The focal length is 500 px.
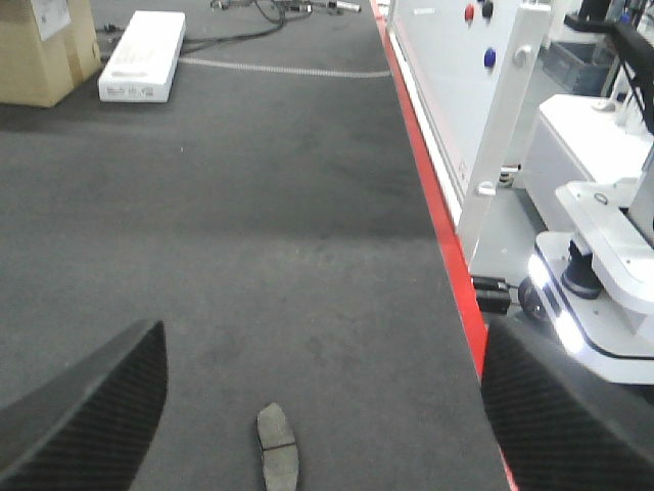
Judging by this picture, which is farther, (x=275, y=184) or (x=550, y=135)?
(x=550, y=135)

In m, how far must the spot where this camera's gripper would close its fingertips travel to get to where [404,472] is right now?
0.418

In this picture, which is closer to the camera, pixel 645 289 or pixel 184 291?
pixel 184 291

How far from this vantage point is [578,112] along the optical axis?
2178 mm

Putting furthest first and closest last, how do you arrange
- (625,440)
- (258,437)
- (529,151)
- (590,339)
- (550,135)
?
(529,151) > (550,135) > (590,339) > (258,437) > (625,440)

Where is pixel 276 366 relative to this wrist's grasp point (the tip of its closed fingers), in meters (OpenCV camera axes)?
(-0.055, 0.124, 0.445)

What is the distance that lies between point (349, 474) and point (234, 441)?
0.115 metres

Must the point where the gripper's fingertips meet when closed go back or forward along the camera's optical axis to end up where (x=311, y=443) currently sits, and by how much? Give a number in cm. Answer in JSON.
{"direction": "forward", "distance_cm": 37.5}

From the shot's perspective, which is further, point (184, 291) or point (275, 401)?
point (184, 291)

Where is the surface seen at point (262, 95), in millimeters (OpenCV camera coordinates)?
(-149, -313, 1185)

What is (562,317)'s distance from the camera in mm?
1391

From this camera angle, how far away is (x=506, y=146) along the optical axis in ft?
2.272

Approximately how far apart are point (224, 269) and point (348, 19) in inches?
52.48

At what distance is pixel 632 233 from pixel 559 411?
1418 mm

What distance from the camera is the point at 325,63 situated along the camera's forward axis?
1.381 metres

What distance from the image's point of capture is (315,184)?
0.885 meters

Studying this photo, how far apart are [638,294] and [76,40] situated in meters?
1.356

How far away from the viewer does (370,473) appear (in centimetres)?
47.7

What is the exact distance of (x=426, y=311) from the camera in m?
0.652

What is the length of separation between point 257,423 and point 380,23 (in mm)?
1559

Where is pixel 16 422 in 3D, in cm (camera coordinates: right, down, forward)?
(-4.6, 2.9, 7.5)

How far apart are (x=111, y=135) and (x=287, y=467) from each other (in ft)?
2.455

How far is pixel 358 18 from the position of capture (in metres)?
1.758

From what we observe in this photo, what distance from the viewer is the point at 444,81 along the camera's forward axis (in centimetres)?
101.4

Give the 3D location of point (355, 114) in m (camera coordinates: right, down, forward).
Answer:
(0.066, -0.259, 1.137)

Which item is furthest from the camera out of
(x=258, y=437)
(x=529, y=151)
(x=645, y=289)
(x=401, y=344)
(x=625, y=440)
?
(x=529, y=151)

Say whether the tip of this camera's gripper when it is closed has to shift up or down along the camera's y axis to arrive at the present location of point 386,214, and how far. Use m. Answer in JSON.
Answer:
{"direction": "up", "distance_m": 0.054}
